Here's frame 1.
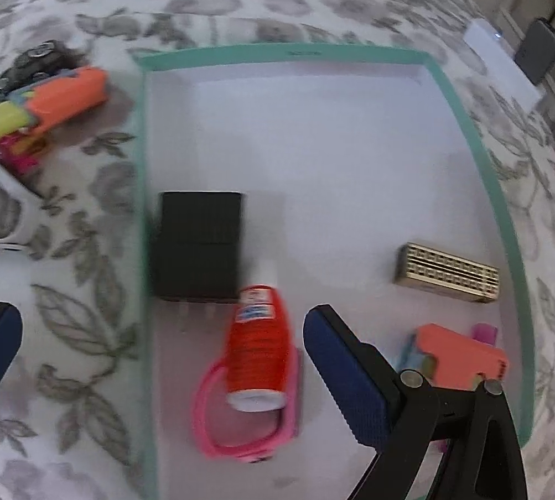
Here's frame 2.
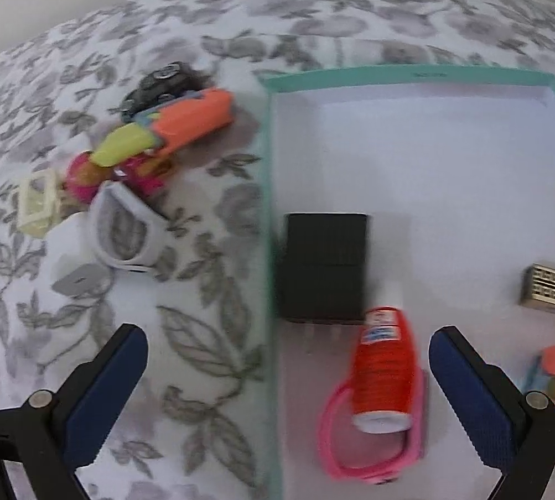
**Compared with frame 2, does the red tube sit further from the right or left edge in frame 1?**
right

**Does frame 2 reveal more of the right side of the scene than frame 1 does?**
no

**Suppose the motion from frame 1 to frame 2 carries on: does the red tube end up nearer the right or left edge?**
right

